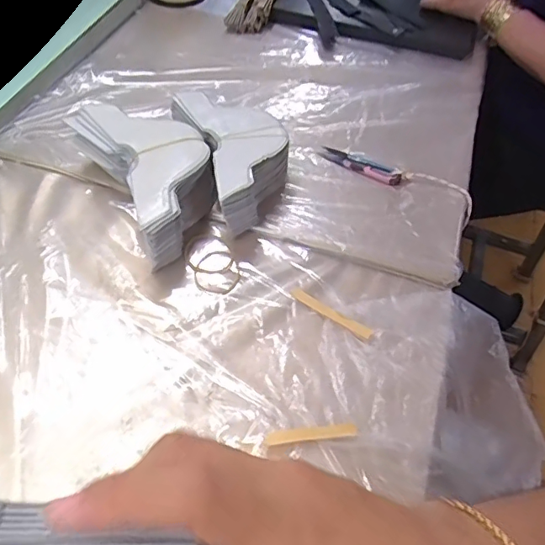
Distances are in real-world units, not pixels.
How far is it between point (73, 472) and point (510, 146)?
838 mm

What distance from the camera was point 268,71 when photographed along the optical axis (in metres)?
0.699

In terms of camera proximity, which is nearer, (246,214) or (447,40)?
(246,214)

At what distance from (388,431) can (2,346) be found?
1.067 ft

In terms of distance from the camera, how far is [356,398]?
429 millimetres

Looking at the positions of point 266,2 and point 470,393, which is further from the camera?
point 266,2

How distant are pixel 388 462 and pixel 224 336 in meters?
0.169

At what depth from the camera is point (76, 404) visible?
0.412m

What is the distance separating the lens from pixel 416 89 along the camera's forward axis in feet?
2.285

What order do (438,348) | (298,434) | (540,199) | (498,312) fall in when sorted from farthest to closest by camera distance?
(498,312) > (540,199) > (438,348) > (298,434)

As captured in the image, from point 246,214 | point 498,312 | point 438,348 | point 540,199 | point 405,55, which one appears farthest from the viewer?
point 498,312

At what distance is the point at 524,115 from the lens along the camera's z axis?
77.8 centimetres

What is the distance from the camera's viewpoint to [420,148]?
0.614m

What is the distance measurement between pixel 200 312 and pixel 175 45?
1.483 feet

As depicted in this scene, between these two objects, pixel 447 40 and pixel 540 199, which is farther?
pixel 540 199

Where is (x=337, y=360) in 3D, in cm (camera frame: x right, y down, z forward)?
(5.6, 7.6, 44.6)

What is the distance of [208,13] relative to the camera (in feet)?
2.592

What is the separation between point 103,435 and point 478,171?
87.3cm

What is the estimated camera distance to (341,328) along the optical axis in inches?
18.27

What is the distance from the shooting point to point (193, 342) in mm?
447

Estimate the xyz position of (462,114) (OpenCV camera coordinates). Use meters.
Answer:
(0.242, -0.201, 0.658)

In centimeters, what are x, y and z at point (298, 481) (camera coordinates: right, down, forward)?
(0.9, 7.4, 18.3)

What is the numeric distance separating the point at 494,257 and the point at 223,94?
3.338 ft
